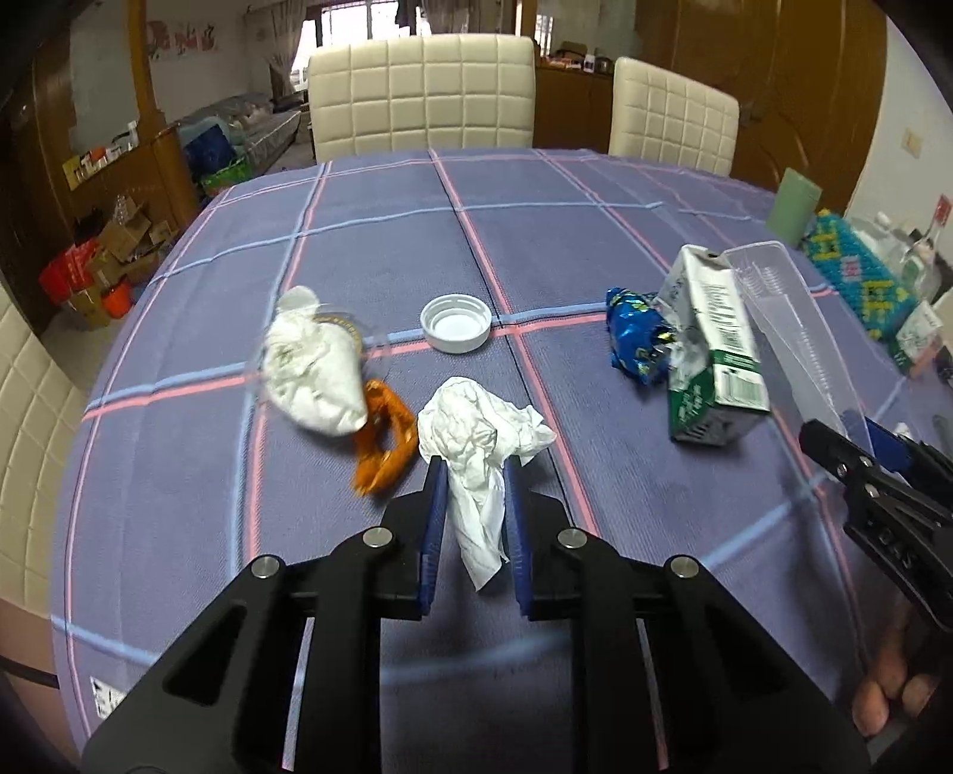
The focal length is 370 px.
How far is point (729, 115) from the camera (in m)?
0.558
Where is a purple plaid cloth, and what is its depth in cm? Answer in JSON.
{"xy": [370, 238], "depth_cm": 27.9}
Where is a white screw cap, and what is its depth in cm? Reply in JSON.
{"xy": [457, 323], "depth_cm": 20.6}
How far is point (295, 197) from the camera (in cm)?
34.5
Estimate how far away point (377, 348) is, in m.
0.202
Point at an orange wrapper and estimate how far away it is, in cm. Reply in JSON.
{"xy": [386, 443], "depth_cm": 16.4}
